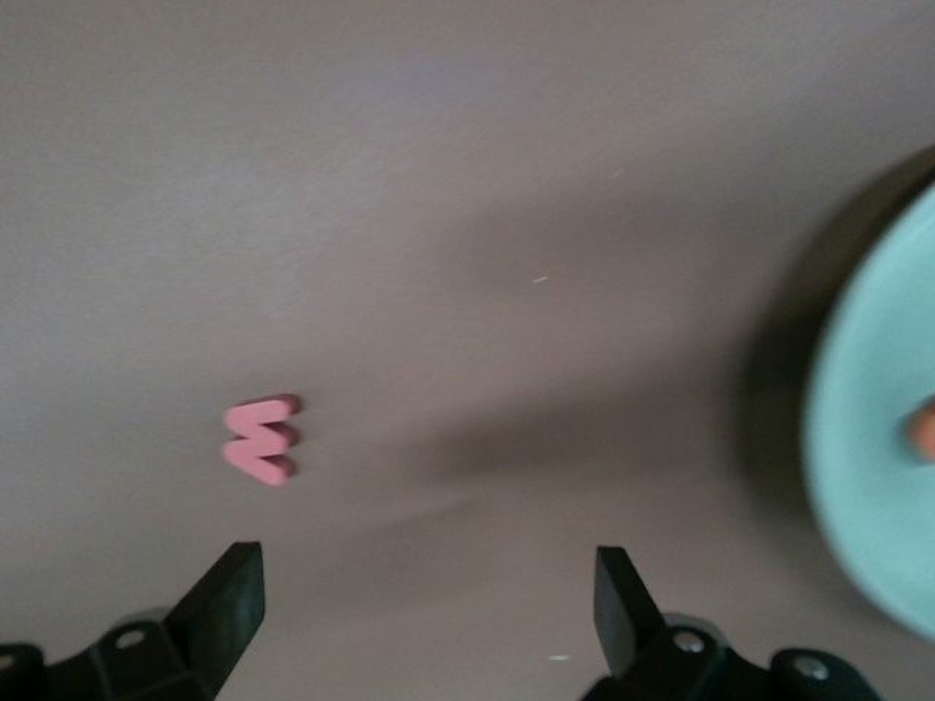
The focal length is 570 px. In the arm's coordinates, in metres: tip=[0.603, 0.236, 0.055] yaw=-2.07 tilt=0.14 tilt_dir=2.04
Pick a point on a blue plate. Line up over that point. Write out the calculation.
Blue plate: at (871, 488)
Where the gripper would land: (453, 470)
Offset right in the picture ≈ 0.153 m
Offset up in the picture ≈ 0.000 m
Picture right, in the arm's axes = (cos(yaw), sin(yaw)) = (cos(-2.07), sin(-2.07)) = (-0.479, -0.878)
Picture up, in the arm's axes = (-sin(yaw), cos(yaw)) = (0.878, -0.479)
Move = offset right · picture right + offset up · picture up = 0.153 · (-0.479, -0.878) + 0.000 · (0.878, -0.479) = (-0.073, -0.134) m
Target = tip + move = (0.603, 0.236) + (-0.073, -0.134) = (0.530, 0.102) m
Length of the move = √((-0.073)² + (-0.134)²) = 0.153 m
Lined up to begin with (within 0.02 m)? 0.153 ≥ 0.02, so no
